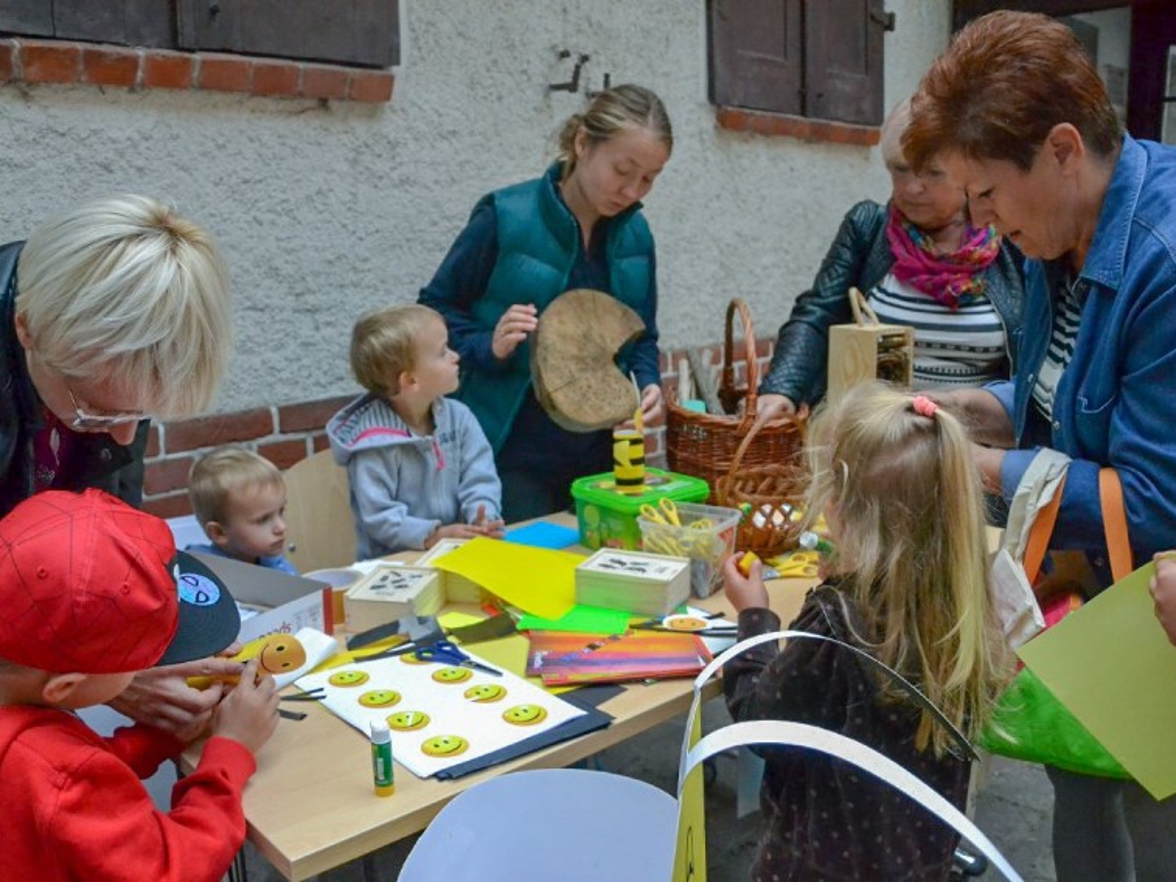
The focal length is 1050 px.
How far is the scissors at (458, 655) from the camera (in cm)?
176.9
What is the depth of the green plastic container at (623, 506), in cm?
227.5
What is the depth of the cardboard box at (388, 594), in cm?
191.3
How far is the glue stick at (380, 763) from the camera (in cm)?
135.5
